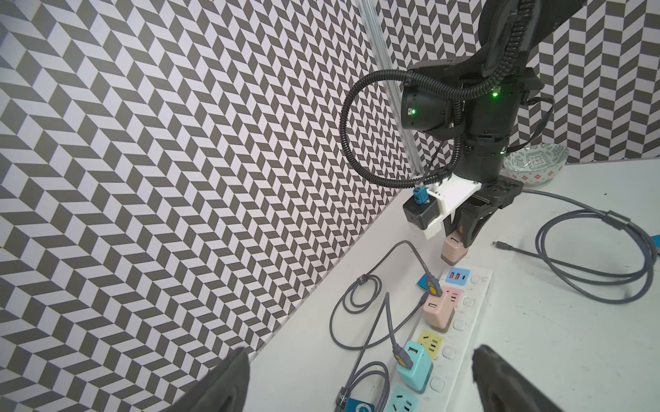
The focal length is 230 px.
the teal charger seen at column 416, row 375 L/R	right
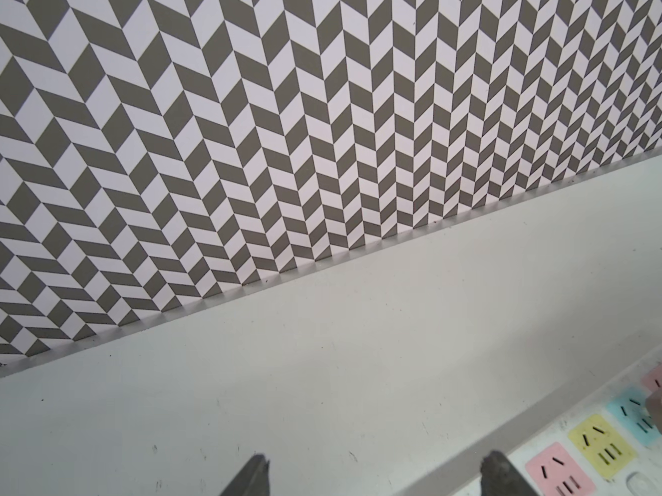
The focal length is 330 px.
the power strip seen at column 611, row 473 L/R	right
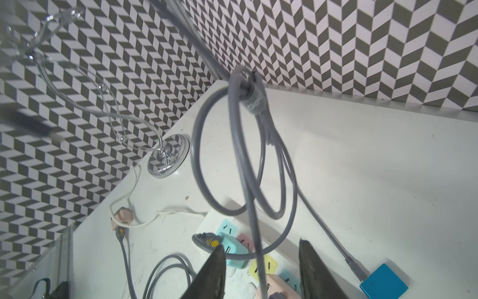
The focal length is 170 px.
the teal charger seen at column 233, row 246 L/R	left
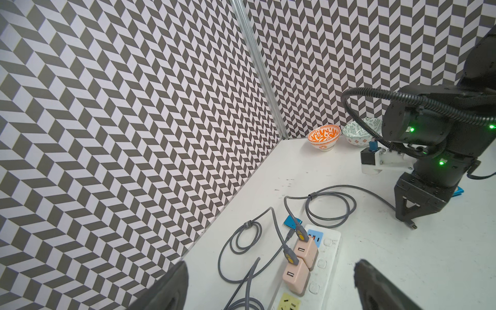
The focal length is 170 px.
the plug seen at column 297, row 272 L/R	right
